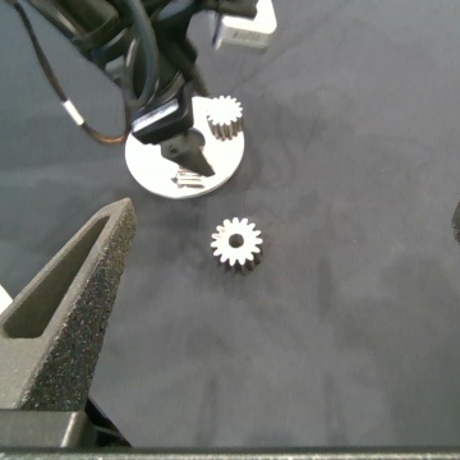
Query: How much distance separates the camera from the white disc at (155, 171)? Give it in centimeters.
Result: approx. 46.7 cm
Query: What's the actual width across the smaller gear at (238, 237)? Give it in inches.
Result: approx. 1.9 in
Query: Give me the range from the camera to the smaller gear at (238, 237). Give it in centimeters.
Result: approx. 42.9 cm
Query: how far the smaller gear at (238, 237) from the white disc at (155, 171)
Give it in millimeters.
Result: approx. 126 mm
